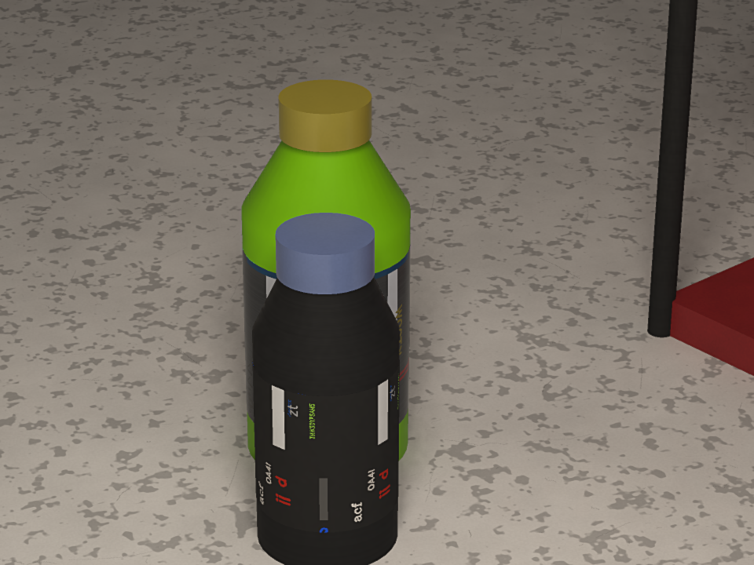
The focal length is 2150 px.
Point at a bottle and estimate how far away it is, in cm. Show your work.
Location: (326, 399)
Endpoints: (253, 388), (399, 388)
Span in pixels = 399 - 253 = 146 px
Real span: about 4.5 cm
Distance from the camera = focal length * real span / span in pixels = 2150 * 4.5 / 146 = 66.3 cm
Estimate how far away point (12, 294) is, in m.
0.846
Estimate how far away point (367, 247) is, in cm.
64.1
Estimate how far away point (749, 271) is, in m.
0.833
